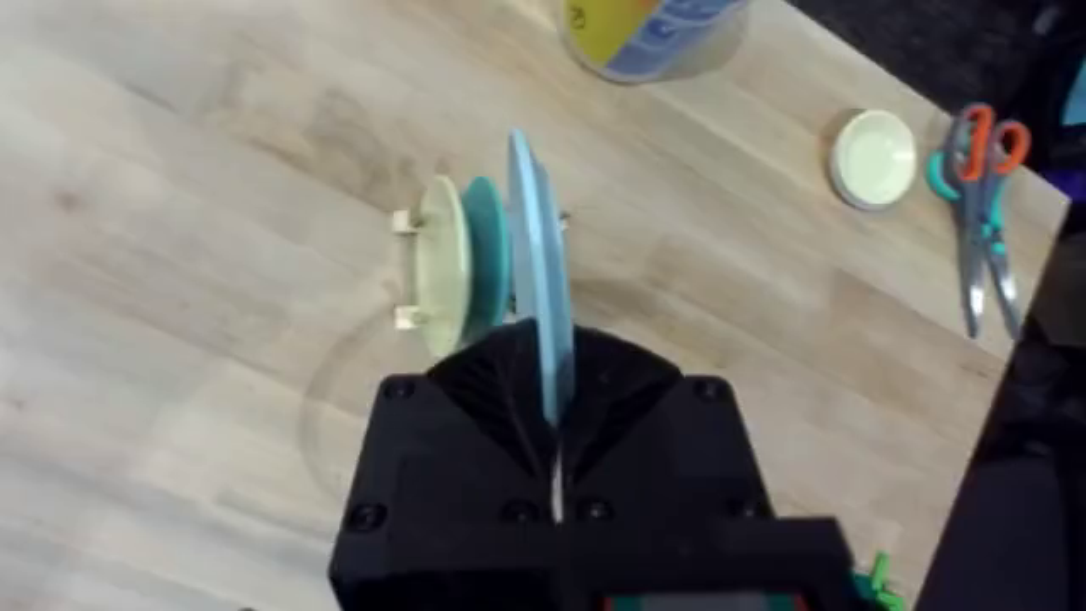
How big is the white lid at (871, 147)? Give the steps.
True span ≈ 8.5 cm
Opposite edges: (871, 109), (871, 209)
Span in the image = 209 - 109 = 100 px
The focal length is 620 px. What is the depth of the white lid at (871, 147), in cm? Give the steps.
Depth = focal length * true span / span in the image = 620 * 8.5 / 100 = 52.7 cm
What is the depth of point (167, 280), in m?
0.41
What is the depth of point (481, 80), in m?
0.46
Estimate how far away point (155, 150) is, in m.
0.41
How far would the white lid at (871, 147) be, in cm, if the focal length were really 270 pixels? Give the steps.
Depth = focal length * true span / span in the image = 270 * 8.5 / 100 = 22.9 cm
